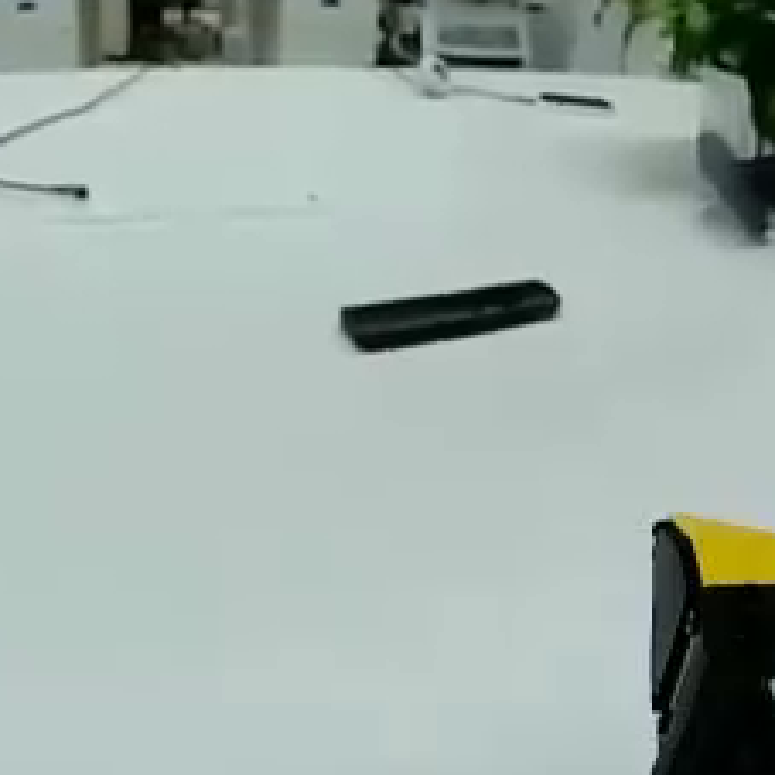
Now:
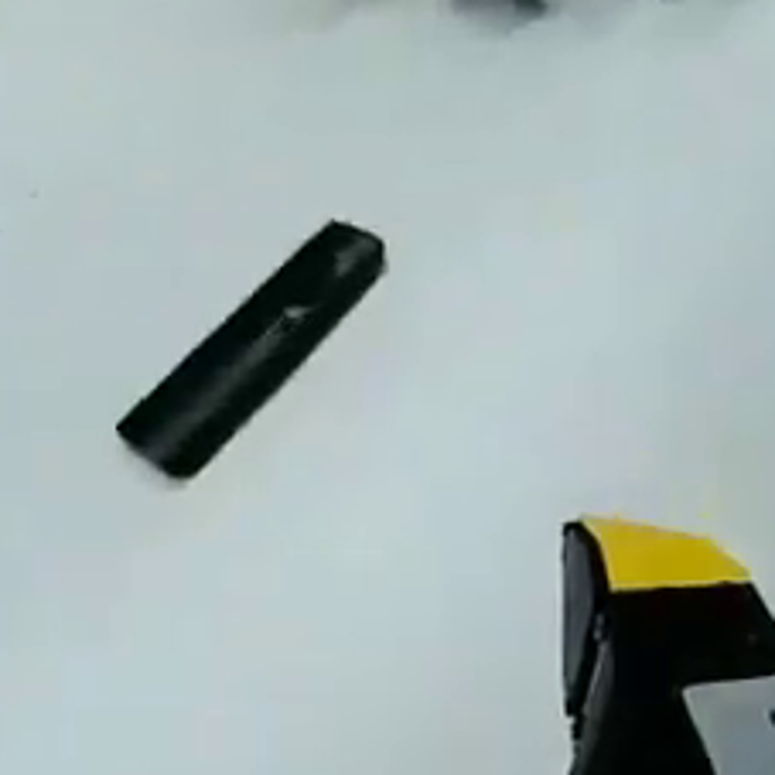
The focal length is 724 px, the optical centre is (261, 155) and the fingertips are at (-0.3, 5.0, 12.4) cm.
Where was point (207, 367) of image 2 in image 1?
[415, 309]
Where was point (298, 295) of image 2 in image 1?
[495, 303]
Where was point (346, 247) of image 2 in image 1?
[536, 295]
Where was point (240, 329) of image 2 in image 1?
[447, 301]
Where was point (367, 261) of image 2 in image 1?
[544, 307]
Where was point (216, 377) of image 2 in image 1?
[417, 315]
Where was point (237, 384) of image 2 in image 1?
[428, 324]
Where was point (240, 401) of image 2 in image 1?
[426, 332]
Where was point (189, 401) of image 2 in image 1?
[394, 318]
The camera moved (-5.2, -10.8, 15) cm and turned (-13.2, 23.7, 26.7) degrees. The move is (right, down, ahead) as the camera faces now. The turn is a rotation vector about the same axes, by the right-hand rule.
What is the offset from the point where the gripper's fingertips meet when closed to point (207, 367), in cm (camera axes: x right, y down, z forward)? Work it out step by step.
Match in image 1: (415, 309)
Lens distortion: small
With the camera's turn undone = (415, 309) rotated by (13.2, -23.7, -26.7) degrees = (134, 128)
Disparity in y = 128 - 367 = -239 px
Pixels from centre = 128 - 155 = -27 px
Depth = (focal length · move down - pixels from centre · move ahead) / disparity = (724 · (-10.8) - (-27) · 15) / (-239) = (-7819.2 - (-405)) / (-239) = -7414.2 / (-239) = 31.0 cm
Right of the camera ≈ -2.4 cm
Down from the camera ≈ 9.4 cm
From the fingertips = (right, down, depth) - fingertips = (-2.4, 9.4, 31.0) - (-0.3, 5.0, 12.4) = (-2.1, 4.4, 18.6) cm
Between the fingers? no
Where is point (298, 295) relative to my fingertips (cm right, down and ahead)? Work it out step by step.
Match in image 1: (495, 303)
Lens distortion: small
With the camera's turn undone = (495, 303) rotated by (13.2, -23.7, -26.7) degrees = (197, 88)
Disparity in y = 88 - 295 = -207 px
Pixels from centre = 88 - 155 = -67 px
Depth = (focal length · move down - pixels from centre · move ahead) / disparity = (724 · (-10.8) - (-67) · 15) / (-207) = (-7819.2 - (-1005)) / (-207) = -6814.2 / (-207) = 32.9 cm
Right of the camera = (x - centre x) · depth / focal length = (298 - 261) · 32.9 / 724 = 1.7 cm
Down from the camera = (y - centre y) · depth / focal length = (295 - 155) · 32.9 / 724 = 6.4 cm
From the fingertips = (right, down, depth) - fingertips = (1.7, 6.4, 32.9) - (-0.3, 5.0, 12.4) = (2.0, 1.4, 20.5) cm
Between the fingers? no
